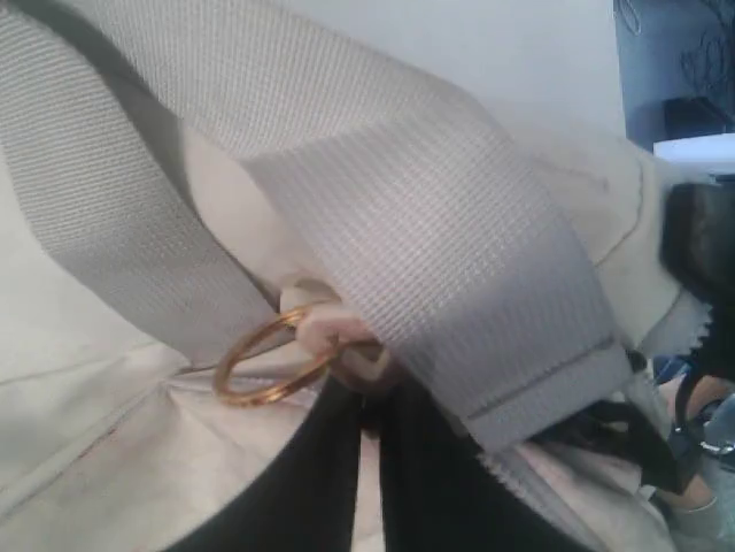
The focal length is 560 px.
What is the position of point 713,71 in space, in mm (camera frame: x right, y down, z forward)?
(1478, -760, 2430)

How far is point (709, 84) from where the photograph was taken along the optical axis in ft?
7.886

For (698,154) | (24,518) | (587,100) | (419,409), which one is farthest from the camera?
(698,154)

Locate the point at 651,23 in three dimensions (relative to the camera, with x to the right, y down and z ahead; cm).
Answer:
(103.6, -82.3, 207.5)

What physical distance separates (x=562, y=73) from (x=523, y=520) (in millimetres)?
437

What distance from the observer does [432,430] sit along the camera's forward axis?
8.9 centimetres

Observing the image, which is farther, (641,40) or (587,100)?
(641,40)

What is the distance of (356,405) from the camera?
0.325 ft

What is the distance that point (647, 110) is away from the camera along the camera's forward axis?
207.8cm

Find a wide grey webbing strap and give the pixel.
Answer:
[436, 230]

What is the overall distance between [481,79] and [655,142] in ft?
6.618

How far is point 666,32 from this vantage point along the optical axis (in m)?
2.148

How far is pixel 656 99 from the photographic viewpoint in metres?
2.118

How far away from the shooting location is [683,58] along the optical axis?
88.29 inches

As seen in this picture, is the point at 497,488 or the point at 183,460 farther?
the point at 183,460

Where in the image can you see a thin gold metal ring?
[270, 362]

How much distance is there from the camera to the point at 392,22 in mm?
328

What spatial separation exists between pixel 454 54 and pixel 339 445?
1.065ft

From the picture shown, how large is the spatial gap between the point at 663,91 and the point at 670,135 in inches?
6.77
